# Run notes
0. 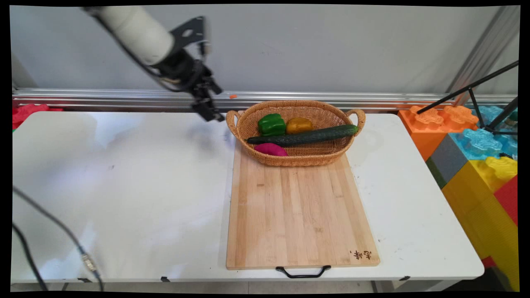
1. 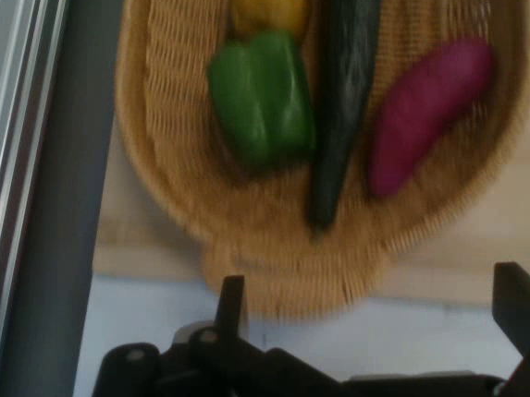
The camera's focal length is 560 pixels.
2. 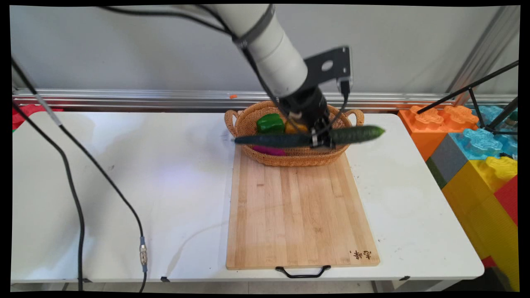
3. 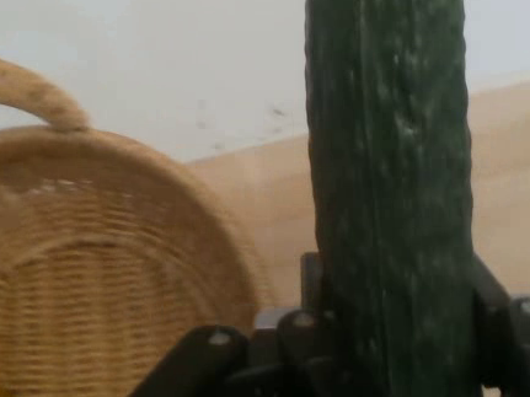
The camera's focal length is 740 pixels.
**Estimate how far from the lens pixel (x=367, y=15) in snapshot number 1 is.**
I'd estimate 14.6in.

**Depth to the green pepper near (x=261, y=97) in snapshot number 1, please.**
That's 14.2in.

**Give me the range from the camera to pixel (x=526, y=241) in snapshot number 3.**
Depth: 14.6in.

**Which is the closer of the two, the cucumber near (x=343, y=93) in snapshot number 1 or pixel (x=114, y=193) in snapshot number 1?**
That's the cucumber near (x=343, y=93) in snapshot number 1.

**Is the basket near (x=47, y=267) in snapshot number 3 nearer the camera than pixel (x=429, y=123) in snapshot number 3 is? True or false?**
False

